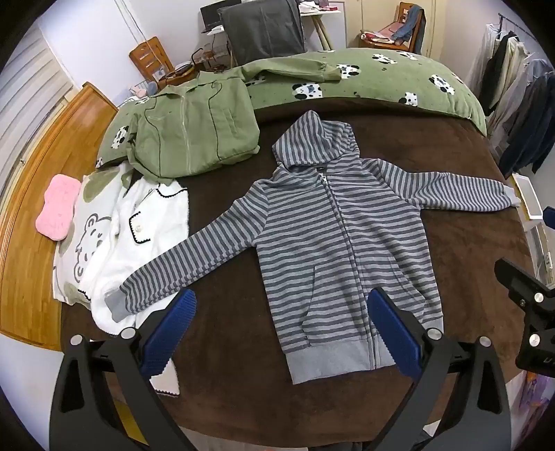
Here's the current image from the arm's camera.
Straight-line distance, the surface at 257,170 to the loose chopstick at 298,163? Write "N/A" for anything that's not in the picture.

N/A

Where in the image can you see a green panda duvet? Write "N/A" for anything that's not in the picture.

382,76

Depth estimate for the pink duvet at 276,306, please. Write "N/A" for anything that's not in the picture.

N/A

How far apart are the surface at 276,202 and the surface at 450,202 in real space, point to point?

about 19.9 inches

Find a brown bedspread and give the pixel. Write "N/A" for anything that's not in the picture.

225,382

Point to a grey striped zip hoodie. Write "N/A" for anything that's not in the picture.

333,229

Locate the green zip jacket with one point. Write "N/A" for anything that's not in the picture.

194,135

